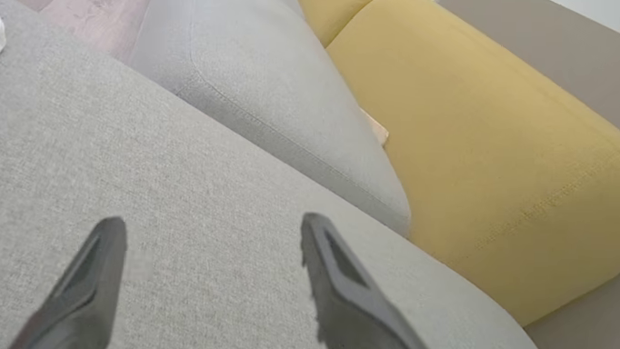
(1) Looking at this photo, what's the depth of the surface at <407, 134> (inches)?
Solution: 45.5 inches, roughly.
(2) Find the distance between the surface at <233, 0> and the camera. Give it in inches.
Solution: Its depth is about 40.0 inches.
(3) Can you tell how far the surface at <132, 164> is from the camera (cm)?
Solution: Roughly 29.2 centimetres from the viewpoint.
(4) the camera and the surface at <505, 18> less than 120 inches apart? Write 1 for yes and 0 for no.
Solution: 1
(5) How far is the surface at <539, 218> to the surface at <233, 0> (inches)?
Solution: Close to 29.7 inches.
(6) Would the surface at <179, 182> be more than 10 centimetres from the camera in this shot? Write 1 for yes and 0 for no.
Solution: 1
